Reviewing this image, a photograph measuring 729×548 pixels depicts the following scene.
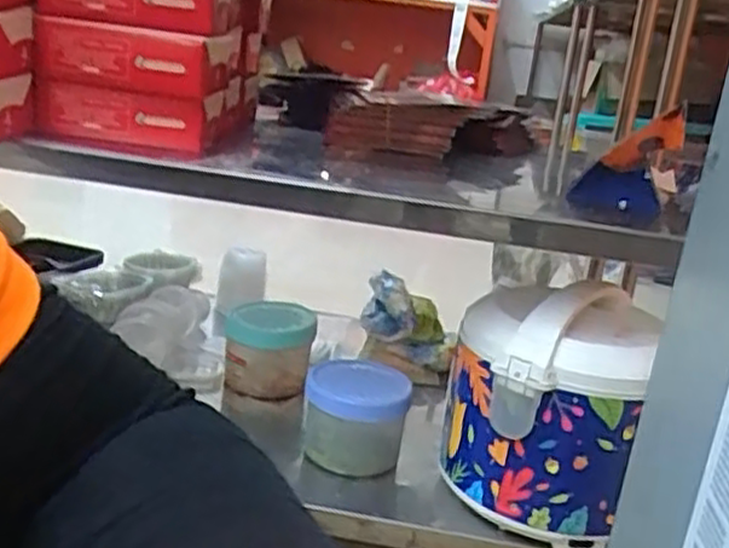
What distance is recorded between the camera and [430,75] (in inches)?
107.68

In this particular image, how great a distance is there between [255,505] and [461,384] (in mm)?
671

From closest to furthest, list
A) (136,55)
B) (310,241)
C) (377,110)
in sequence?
(136,55) < (377,110) < (310,241)

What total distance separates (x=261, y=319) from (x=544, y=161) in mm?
474

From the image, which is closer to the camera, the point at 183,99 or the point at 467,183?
the point at 183,99

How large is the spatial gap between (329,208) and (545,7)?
1998 mm

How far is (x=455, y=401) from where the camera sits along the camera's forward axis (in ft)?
2.978

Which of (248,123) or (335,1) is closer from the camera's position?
(248,123)

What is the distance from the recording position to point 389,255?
1.759 meters

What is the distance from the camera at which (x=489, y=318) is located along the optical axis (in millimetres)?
862

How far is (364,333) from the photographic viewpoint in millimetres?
1223

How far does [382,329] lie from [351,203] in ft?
1.577

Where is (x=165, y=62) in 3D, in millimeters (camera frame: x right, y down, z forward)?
(-190, -202, 768)

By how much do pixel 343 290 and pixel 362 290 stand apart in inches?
1.83

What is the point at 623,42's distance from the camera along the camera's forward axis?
2.511m

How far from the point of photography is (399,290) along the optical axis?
4.055 feet

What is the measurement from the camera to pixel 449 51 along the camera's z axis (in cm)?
273.5

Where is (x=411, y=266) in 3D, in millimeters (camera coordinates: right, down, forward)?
(103, -16, 1754)

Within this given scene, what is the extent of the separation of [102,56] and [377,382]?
0.464 metres

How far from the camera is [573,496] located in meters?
0.823

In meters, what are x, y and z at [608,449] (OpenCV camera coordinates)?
(0.245, 0.176, 0.804)

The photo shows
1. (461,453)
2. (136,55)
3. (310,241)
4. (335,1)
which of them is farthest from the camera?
(335,1)

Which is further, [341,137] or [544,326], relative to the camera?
[341,137]
